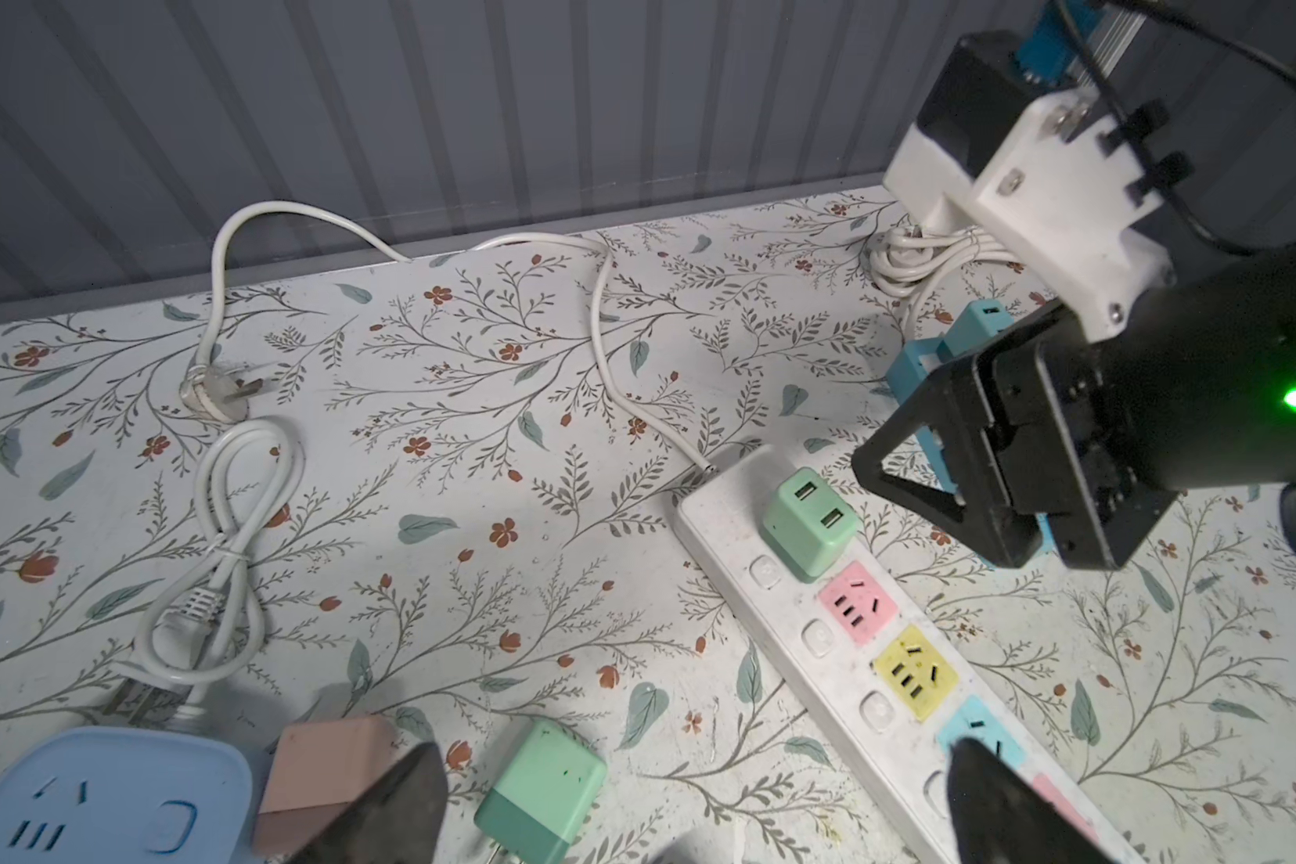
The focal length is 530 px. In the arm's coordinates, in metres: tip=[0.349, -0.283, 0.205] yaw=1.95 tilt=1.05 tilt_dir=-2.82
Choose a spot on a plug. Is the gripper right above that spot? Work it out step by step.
Plug: at (531, 816)
Going straight down, the gripper lands at: (645, 817)
Error right in the picture ≈ -0.051 m
Error up in the picture ≈ 0.000 m
Picture right, in the arm's axes = (cos(yaw), sin(yaw)) = (cos(1.95), sin(1.95)) = (-0.370, 0.929)
Picture up, in the arm's axes = (-sin(yaw), cos(yaw)) = (-0.929, -0.370)
Move = error right × picture right + error up × picture up = -0.051 × (-0.370, 0.929) + 0.000 × (-0.929, -0.370) = (0.019, -0.047) m
Goal = tip + move = (0.349, -0.283) + (0.019, -0.047) = (0.368, -0.330) m
Distance to move = √(0.019² + (-0.047)²) = 0.051 m
Lined up (within 0.02 m)? 0.051 ≥ 0.02, so no
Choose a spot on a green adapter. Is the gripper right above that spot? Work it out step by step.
Green adapter: at (807, 520)
Going straight down, the gripper lands at: (645, 817)
Error right in the picture ≈ 0.068 m
Error up in the picture ≈ 0.112 m
Picture right, in the arm's axes = (cos(yaw), sin(yaw)) = (cos(1.95), sin(1.95)) = (-0.370, 0.929)
Picture up, in the arm's axes = (-sin(yaw), cos(yaw)) = (-0.929, -0.370)
Move = error right × picture right + error up × picture up = 0.068 × (-0.370, 0.929) + 0.112 × (-0.929, -0.370) = (-0.129, 0.022) m
Goal = tip + move = (0.349, -0.283) + (-0.129, 0.022) = (0.220, -0.261) m
Distance to move = √((-0.129)² + 0.022²) = 0.131 m
Lined up (within 0.02 m)? 0.131 ≥ 0.02, so no
